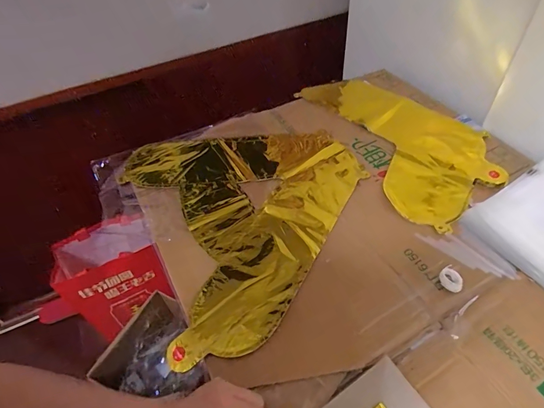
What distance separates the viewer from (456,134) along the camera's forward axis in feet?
1.980

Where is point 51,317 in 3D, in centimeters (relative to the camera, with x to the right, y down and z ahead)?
(-80.8, 41.5, 128.8)

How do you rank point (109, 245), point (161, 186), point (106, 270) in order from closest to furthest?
point (161, 186), point (106, 270), point (109, 245)

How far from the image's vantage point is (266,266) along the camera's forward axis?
0.458m

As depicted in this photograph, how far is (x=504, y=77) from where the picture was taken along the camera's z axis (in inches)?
22.37

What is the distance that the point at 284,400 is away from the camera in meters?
0.357

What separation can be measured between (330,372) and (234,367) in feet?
0.336

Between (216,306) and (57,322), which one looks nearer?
(216,306)

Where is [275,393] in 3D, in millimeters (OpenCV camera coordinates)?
(3, 194, 361)

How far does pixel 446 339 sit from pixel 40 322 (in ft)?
4.602

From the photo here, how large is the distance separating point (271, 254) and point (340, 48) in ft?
2.553

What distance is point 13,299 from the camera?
4.095 feet

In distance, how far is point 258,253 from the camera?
0.468 m

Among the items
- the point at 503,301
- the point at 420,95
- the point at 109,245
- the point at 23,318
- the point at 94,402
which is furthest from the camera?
the point at 23,318

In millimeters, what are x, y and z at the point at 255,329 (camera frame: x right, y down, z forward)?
(-19, 142, 399)

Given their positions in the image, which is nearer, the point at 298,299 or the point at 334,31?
the point at 298,299

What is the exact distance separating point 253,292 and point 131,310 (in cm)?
78.4

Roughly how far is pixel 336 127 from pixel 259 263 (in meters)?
0.297

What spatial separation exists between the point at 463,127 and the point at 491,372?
0.418 metres

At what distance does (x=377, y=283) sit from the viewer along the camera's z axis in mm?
432

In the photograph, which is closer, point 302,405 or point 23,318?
point 302,405

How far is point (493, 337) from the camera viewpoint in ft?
1.258

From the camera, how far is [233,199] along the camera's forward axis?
20.93 inches
